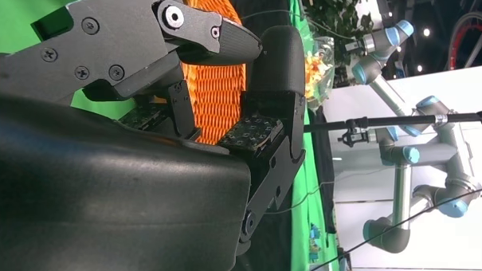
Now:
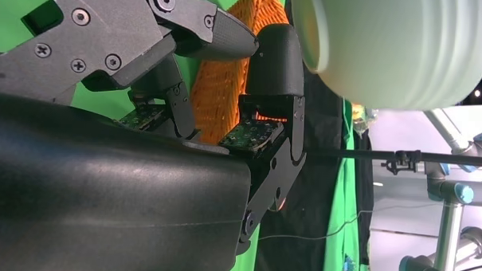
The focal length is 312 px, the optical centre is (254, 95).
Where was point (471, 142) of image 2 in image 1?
[414, 109]
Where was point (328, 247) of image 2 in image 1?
[294, 218]
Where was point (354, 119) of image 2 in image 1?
[306, 97]
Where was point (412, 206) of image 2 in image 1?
[369, 175]
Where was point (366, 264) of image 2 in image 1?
[334, 233]
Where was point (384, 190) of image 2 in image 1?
[343, 164]
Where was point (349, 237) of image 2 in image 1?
[313, 207]
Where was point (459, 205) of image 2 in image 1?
[408, 166]
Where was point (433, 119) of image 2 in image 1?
[380, 91]
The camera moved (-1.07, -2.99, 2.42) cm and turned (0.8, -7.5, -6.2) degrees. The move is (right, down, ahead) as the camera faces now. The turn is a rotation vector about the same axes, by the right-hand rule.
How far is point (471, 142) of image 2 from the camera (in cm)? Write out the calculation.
Match in image 1: (414, 109)
Lens distortion: small
Corrected for the turn = (414, 109) rotated by (-0.8, 7.5, 6.2) degrees = (467, 136)
Parallax in y = 136 - 142 = -6 px, too small to triangulate
Estimated depth ~ 149.5 cm
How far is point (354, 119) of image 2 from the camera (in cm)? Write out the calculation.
Match in image 1: (306, 97)
Lens distortion: small
Corrected for the turn = (306, 97) rotated by (-0.8, 7.5, 6.2) degrees = (348, 110)
Parallax in y = 110 - 119 = -9 px, too small to triangulate
Estimated depth ~ 107.9 cm
